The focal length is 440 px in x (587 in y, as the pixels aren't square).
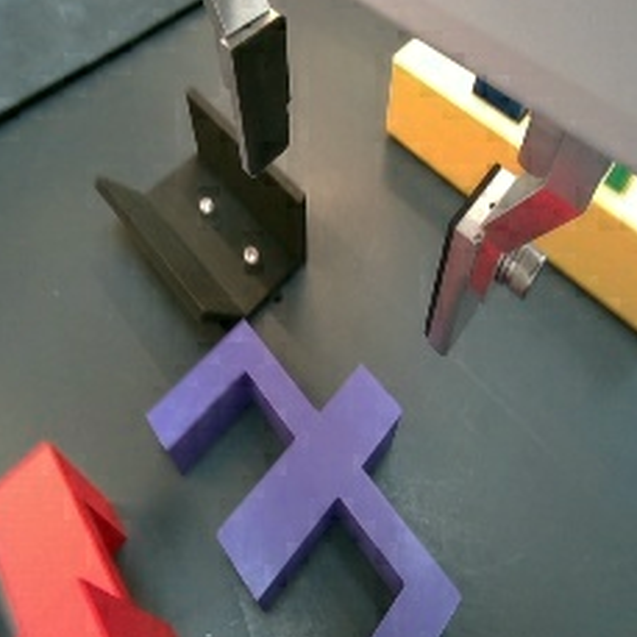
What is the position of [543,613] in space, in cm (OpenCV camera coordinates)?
(11.4, 11.2, 21.7)

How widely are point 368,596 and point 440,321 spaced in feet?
0.45

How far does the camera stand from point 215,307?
262 mm

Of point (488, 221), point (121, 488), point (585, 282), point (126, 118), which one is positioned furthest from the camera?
point (126, 118)

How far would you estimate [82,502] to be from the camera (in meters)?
0.18

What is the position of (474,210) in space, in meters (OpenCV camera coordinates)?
(0.042, -0.022, 0.116)

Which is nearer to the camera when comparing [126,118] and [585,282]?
[585,282]

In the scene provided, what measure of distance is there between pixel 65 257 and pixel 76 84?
15.9 centimetres

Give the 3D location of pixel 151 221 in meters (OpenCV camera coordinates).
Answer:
(-0.115, -0.050, 0.300)

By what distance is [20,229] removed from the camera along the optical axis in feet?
1.07

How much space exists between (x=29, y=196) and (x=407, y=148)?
0.30 meters

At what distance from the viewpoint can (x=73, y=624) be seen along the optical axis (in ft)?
0.41

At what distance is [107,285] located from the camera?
303 mm

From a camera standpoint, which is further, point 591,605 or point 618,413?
point 618,413

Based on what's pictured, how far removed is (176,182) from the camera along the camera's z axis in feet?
1.10

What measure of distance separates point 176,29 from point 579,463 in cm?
45.1

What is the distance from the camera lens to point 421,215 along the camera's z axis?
1.089 feet

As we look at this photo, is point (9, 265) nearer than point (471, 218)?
No

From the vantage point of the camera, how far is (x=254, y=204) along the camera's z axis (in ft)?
1.03

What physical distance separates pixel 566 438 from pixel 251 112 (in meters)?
0.23

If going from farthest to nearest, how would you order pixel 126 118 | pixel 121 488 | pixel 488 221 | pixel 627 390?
pixel 126 118
pixel 627 390
pixel 121 488
pixel 488 221

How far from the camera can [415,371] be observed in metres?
0.28
